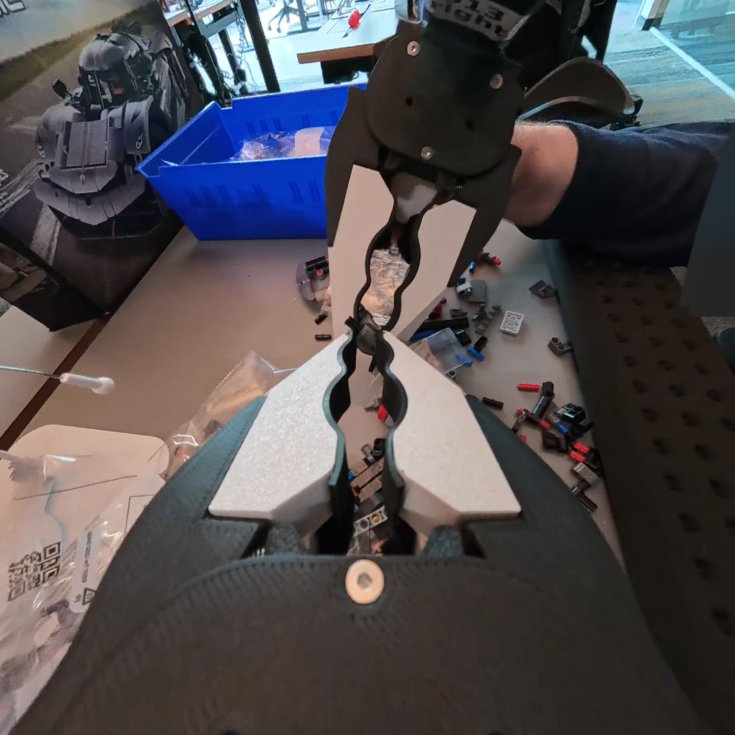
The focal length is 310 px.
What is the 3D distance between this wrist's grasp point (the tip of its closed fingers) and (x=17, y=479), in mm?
306

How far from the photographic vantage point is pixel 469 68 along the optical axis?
0.459 feet

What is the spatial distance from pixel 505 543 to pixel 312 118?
0.583 meters

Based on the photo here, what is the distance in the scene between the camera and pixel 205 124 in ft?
1.489

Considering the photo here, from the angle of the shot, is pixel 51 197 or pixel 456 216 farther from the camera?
pixel 51 197

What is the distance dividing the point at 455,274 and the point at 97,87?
0.479 meters

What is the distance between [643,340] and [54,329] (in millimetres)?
607

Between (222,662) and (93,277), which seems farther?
(93,277)

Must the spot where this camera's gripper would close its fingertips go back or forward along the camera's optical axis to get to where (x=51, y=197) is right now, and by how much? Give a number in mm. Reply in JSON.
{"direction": "forward", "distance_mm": 165}

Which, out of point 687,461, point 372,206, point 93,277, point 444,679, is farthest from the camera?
point 93,277

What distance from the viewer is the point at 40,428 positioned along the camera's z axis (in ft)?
0.959

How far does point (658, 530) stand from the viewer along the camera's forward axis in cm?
17.3

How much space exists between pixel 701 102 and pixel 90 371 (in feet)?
10.525

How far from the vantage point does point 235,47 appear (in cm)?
311.7

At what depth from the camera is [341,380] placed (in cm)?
10.2

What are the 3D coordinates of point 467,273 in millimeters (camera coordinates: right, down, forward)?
(110, -103, 336)

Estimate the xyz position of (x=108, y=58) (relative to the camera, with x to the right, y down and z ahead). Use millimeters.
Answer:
(-300, -359, 358)

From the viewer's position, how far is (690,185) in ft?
0.768

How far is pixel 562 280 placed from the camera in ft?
0.958

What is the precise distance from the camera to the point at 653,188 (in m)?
0.239

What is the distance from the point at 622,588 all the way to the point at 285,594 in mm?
56

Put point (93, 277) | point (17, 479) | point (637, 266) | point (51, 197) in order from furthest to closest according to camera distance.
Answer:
1. point (93, 277)
2. point (51, 197)
3. point (637, 266)
4. point (17, 479)

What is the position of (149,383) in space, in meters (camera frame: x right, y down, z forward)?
(-0.219, 0.016, 0.311)

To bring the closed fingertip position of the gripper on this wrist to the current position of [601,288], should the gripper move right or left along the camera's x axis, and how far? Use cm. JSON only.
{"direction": "right", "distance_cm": 20.4}

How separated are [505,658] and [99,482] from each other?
325mm

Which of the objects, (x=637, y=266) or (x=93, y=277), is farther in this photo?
(x=93, y=277)

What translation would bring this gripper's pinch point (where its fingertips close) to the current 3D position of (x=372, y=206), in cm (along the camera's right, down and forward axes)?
(0.2, -6.6, 0.4)
